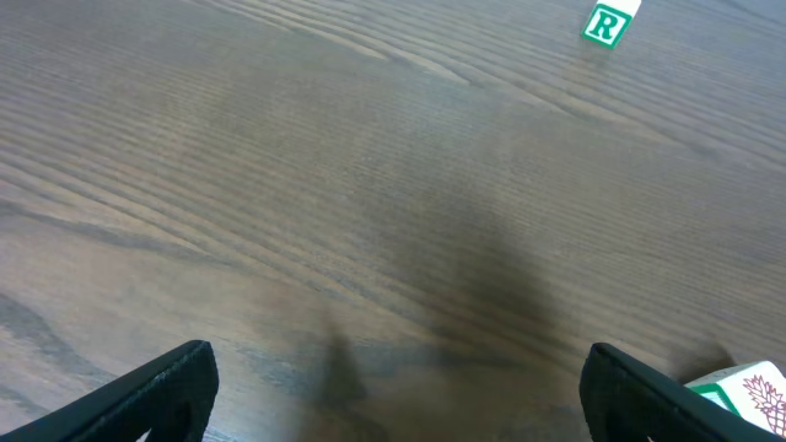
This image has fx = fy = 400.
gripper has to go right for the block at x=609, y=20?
yes
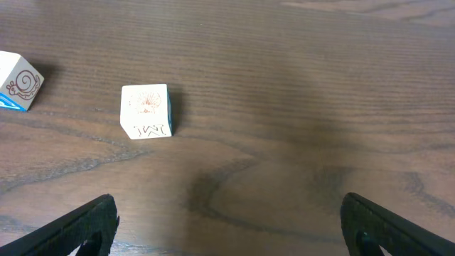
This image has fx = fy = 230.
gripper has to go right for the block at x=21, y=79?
no
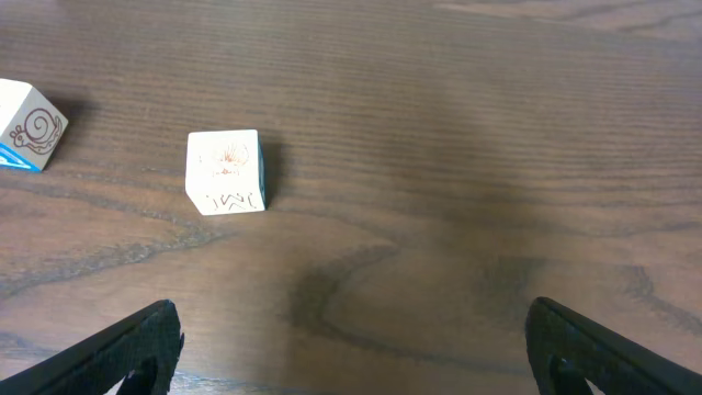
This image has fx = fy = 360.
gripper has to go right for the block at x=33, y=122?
no
